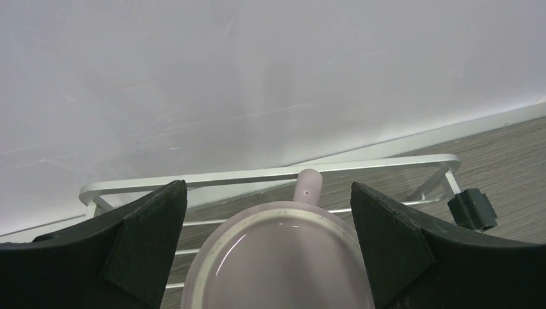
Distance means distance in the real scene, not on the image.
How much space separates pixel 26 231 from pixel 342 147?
13.64 inches

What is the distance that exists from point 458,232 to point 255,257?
0.295 ft

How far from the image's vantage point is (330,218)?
0.15 metres

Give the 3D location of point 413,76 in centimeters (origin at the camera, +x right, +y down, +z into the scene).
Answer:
(13.5, -7.7, 26.7)

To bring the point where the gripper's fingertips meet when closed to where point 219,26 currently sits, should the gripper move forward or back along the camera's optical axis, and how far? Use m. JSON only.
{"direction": "forward", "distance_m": 0.021}

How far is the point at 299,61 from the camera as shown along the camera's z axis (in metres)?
0.21

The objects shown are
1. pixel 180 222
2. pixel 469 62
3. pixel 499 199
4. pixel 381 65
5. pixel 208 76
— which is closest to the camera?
pixel 180 222

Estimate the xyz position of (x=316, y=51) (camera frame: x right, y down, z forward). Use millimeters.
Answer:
(33, -79, 207)

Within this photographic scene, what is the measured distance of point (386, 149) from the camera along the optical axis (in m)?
0.35

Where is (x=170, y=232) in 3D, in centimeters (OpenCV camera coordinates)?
(-4.7, 3.5, 12.7)

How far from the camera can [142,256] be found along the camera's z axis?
0.10 meters

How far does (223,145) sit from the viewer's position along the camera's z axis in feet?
0.88

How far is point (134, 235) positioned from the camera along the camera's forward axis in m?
0.10

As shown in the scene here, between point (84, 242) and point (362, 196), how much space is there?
0.359 ft

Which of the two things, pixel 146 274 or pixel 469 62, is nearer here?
pixel 146 274

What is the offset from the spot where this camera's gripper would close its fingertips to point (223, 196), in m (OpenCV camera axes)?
(-0.052, 0.026, 0.156)

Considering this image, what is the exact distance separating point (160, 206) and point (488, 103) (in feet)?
1.36

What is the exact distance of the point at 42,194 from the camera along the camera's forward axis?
0.810 ft

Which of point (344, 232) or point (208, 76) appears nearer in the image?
point (344, 232)

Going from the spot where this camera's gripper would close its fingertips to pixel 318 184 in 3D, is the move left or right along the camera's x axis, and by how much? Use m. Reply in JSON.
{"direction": "right", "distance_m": 0.031}

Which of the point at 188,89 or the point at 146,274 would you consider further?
the point at 188,89

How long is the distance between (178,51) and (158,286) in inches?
5.34

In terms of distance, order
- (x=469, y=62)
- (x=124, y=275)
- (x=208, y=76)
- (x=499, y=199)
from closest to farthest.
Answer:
(x=124, y=275) → (x=208, y=76) → (x=469, y=62) → (x=499, y=199)

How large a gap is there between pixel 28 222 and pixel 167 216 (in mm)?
248

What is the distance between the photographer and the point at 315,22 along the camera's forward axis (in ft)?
0.61

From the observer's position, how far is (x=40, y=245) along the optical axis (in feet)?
0.21

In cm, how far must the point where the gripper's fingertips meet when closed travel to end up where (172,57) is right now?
10.6
